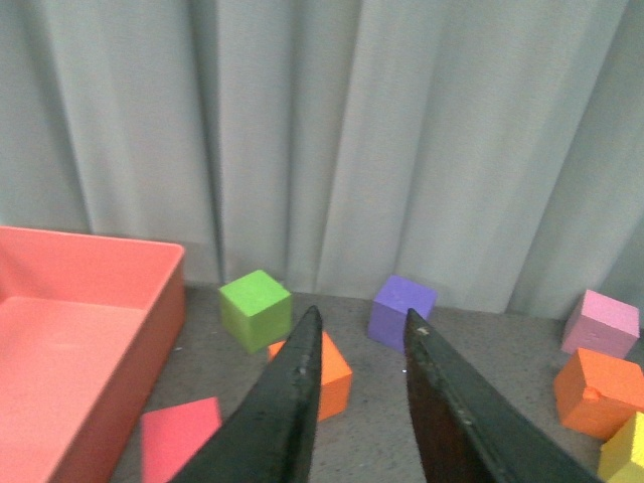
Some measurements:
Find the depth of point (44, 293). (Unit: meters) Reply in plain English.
Looking through the camera, point (44, 293) is about 0.500 m away.
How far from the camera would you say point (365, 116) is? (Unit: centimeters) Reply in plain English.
The depth of point (365, 116) is 41.4 cm.
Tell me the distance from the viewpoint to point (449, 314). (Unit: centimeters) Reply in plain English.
Point (449, 314) lies at roughly 55.0 cm from the camera.
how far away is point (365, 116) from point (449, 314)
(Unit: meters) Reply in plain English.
A straight line from point (449, 314) to point (365, 116) would be 0.295 m long.
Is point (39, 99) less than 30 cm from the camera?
no
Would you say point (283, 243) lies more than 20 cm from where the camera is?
yes
